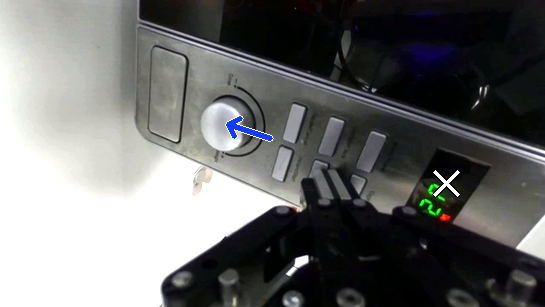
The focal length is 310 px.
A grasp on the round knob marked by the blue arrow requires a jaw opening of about thirty-five millimetres.
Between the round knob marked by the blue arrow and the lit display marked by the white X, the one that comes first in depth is the lit display.
